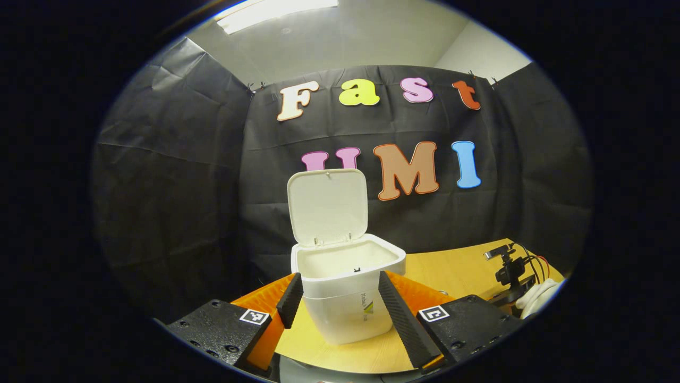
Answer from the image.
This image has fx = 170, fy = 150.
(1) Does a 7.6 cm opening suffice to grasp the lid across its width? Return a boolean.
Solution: false
